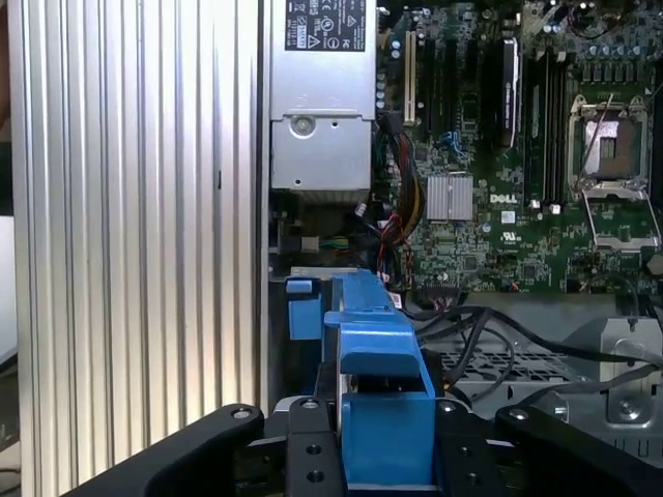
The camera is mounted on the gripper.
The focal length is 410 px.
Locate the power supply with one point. [322, 113]
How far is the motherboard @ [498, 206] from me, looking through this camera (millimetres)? 399mm.
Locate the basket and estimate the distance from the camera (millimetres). Not found.
